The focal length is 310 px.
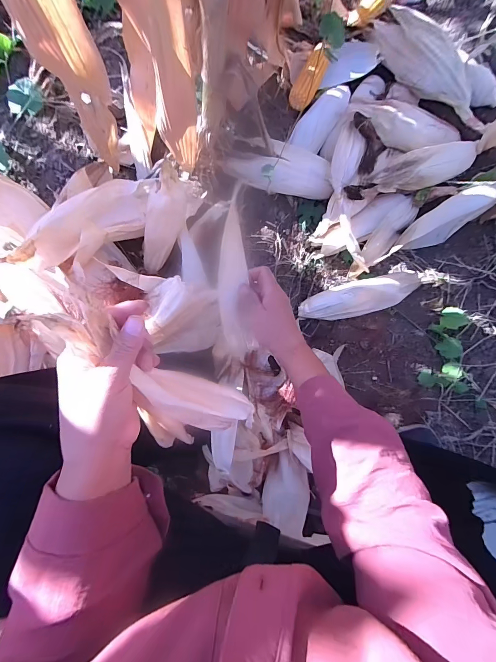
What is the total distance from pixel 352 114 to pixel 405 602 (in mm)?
731

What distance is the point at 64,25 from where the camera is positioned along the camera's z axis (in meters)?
0.31

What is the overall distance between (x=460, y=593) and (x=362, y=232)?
1.855 ft

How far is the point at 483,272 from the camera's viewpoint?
59.8cm

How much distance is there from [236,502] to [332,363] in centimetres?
33.2

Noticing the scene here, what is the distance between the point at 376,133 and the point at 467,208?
226mm

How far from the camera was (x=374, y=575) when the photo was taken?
26.3cm

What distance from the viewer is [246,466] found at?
1.817 feet

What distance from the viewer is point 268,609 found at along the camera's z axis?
0.22m

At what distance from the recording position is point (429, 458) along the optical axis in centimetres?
50.4

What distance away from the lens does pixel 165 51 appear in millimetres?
349

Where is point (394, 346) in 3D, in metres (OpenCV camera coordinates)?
(0.302, 0.032, 0.640)

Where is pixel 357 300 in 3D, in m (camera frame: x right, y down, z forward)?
(0.223, -0.062, 0.630)

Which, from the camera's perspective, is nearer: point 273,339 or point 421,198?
point 273,339

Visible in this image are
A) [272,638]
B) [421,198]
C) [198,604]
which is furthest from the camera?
[421,198]

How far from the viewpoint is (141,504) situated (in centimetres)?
28.5

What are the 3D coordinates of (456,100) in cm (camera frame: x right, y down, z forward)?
(39.2, -43.3, 58.4)

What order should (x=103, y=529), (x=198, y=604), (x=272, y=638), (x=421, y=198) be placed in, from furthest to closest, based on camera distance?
(x=421, y=198) → (x=103, y=529) → (x=198, y=604) → (x=272, y=638)

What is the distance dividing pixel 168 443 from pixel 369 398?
1.459 ft

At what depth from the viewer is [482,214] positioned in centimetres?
60.5

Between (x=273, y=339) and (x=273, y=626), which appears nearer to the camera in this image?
(x=273, y=626)

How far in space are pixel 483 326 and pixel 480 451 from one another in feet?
0.80

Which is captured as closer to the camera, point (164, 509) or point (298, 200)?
point (164, 509)
